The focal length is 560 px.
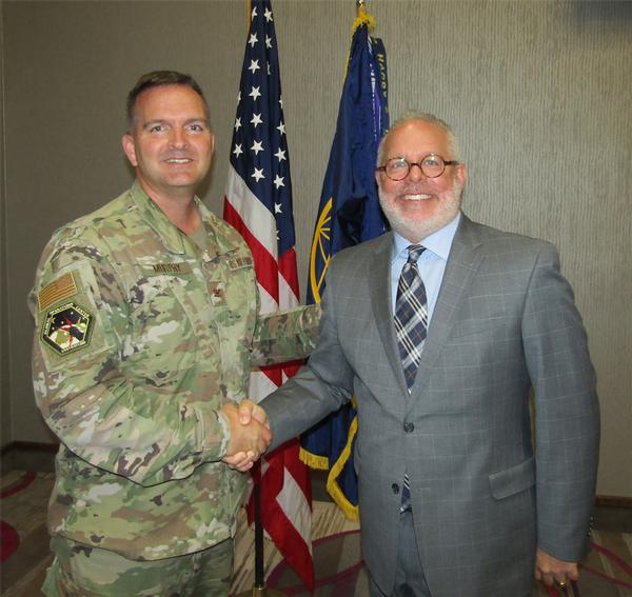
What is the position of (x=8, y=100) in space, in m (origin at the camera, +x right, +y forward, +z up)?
(-2.19, 3.99, 1.41)

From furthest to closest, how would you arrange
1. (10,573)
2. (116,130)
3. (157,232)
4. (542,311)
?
(116,130)
(10,573)
(157,232)
(542,311)

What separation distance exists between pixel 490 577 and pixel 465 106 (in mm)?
2737

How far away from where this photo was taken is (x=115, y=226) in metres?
1.75

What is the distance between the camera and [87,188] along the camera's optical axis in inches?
157

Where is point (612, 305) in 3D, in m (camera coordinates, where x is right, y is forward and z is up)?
(1.82, 3.43, -0.05)

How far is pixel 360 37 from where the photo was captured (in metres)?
2.79

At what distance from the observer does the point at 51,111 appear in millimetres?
3953

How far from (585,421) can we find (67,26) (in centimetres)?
401

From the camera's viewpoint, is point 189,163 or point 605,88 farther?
point 605,88

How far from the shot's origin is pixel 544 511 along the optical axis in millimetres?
1609

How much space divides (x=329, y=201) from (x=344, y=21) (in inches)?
54.5

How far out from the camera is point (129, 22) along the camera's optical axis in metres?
3.75

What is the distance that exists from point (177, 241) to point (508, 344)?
3.56ft

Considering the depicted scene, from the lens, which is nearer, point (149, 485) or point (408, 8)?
point (149, 485)

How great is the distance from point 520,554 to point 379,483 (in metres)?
0.46

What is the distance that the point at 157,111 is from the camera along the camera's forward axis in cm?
186

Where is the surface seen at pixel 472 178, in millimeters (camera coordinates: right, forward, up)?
(982, 3508, 754)

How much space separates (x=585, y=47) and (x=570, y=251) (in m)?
1.18

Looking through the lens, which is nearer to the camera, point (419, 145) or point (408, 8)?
point (419, 145)

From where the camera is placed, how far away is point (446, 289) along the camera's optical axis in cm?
161

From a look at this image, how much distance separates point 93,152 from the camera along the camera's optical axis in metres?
3.94

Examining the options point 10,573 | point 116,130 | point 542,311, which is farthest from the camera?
point 116,130
